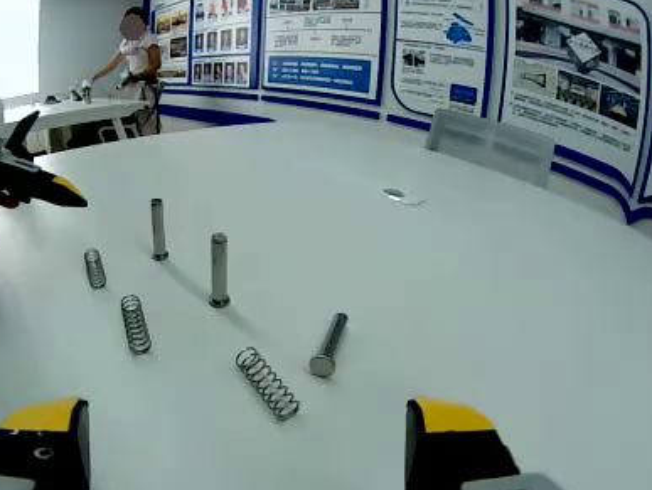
The point at <228, 93> appears at a camera distance of 3.3 meters.
Measured in 3D, the distance from the point at <228, 93> to the point at <176, 14> is 1.5 meters.
Judging by eye, the point at <487, 108> is 1.9 meters from the camera.
As the crow flies, the point at <460, 362> to the point at <186, 19> is 4.4 meters.
The point at <344, 221> and the point at <149, 280> differ in depth, and the closer of them is the point at <149, 280>.
